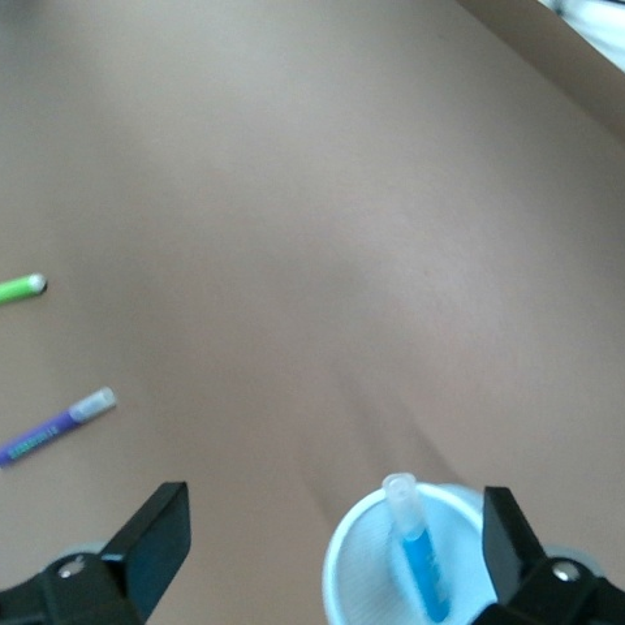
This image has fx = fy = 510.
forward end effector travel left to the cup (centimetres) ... 10.1
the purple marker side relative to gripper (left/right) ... left
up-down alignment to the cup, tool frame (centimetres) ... 9.8 down
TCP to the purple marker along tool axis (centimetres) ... 26.2
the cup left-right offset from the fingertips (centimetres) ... 0.7 right
